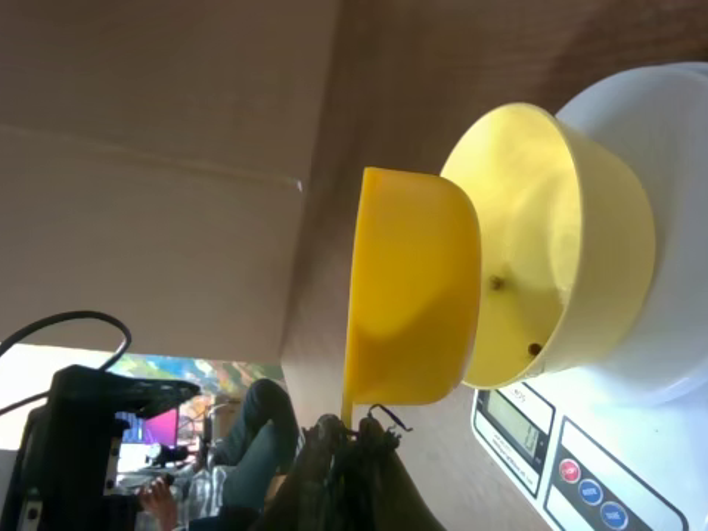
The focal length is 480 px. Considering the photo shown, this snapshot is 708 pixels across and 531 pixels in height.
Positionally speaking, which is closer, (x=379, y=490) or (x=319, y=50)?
(x=379, y=490)

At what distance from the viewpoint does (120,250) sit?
0.926 meters

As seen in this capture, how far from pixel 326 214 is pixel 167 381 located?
1.783 ft

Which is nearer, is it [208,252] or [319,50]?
[319,50]

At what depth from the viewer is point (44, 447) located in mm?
263

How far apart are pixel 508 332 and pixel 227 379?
104.34 inches

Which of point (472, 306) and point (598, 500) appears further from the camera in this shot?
point (598, 500)

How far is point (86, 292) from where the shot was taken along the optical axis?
0.936m

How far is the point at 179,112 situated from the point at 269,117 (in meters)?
0.162

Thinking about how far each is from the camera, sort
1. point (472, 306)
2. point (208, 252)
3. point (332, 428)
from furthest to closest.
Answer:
1. point (208, 252)
2. point (472, 306)
3. point (332, 428)

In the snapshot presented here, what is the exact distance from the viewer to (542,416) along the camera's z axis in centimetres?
24.7

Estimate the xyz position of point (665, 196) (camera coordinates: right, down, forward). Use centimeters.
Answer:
(11.3, -2.5, 17.2)

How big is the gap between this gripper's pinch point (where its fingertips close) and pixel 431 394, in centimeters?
2.5

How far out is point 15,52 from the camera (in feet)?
2.570

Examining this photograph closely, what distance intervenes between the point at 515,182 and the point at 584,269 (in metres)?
0.100

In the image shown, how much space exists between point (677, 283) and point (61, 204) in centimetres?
97.0

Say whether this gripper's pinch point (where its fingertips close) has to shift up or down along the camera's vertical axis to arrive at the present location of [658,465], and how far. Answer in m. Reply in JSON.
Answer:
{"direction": "down", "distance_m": 0.042}

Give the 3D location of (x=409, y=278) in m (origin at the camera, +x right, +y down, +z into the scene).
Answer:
(0.012, 0.003, 0.106)

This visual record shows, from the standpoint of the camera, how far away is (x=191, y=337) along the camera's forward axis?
3.337 feet

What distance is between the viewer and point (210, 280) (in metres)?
0.989

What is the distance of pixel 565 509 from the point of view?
23.1 centimetres

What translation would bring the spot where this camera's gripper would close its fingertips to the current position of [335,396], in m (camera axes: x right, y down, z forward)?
(-0.025, 0.140, 0.549)

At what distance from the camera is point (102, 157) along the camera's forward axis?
865mm

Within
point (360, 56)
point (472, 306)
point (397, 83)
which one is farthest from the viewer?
point (360, 56)

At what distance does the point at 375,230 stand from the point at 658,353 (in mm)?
127

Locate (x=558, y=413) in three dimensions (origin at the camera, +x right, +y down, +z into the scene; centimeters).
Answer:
(10.1, 7.3, 23.6)

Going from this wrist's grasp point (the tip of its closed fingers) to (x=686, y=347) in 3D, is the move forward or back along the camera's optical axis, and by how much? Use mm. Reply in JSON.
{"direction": "forward", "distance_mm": 67}
